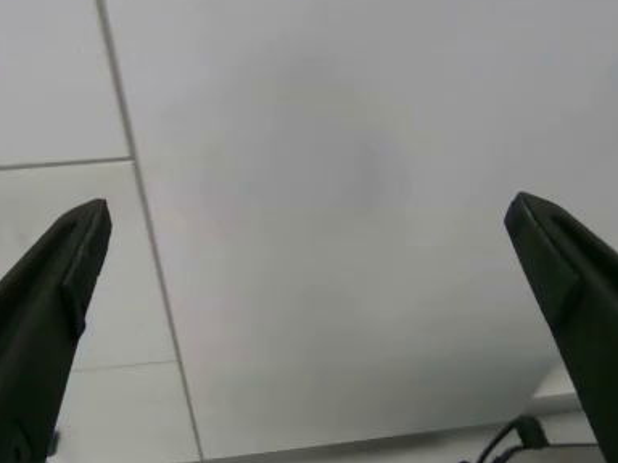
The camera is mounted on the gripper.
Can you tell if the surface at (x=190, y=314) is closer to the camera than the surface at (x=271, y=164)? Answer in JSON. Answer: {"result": false}
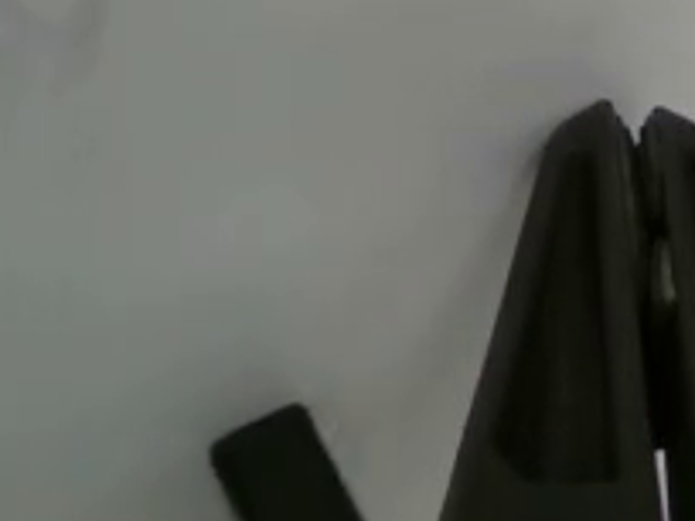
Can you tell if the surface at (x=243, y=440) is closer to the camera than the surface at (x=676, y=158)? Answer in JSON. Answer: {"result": false}
